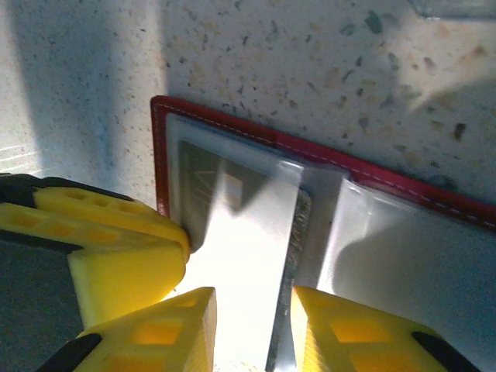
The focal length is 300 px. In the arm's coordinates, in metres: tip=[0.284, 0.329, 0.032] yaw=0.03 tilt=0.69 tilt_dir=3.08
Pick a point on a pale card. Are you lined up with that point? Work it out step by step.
Pale card: pixel (240, 256)
Where the gripper would land if lowered straight down: (279, 278)
Gap right in the picture ≈ -0.017 m
Gap up in the picture ≈ 0.002 m
Picture right, in the arm's axes = (cos(yaw), sin(yaw)) = (cos(0.03), sin(0.03)) = (1.000, 0.030)
Picture up, in the arm's axes = (-sin(yaw), cos(yaw)) = (-0.030, 1.000)
Move = gap right × picture right + gap up × picture up = -0.017 × (1.000, 0.030) + 0.002 × (-0.030, 1.000) = (-0.017, 0.001) m
Target = tip + move = (0.284, 0.329) + (-0.017, 0.001) = (0.267, 0.330) m
Distance to move = √((-0.017)² + 0.001²) = 0.017 m
Lined up (within 0.02 m)? 0.017 < 0.02, so yes
